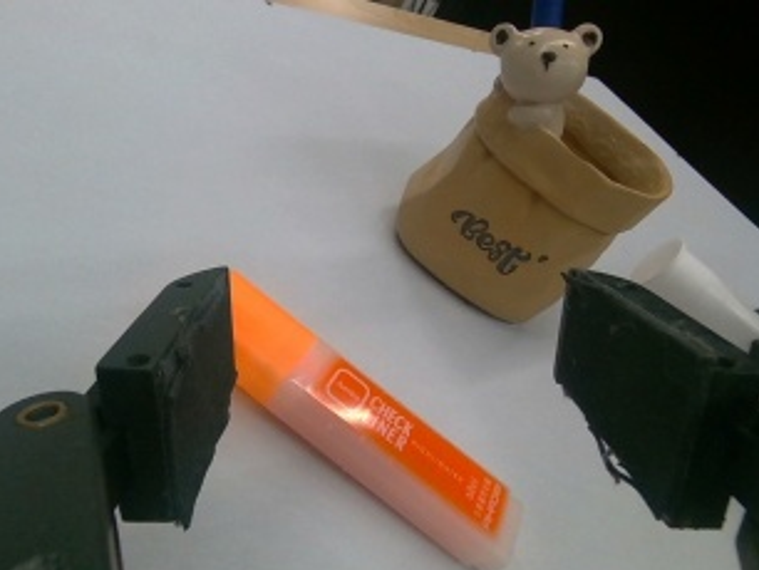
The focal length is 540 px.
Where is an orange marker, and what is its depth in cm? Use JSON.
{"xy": [375, 434], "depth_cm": 15.1}
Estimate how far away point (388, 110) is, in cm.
32.5
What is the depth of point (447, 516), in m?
0.148
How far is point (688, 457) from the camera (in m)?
0.071
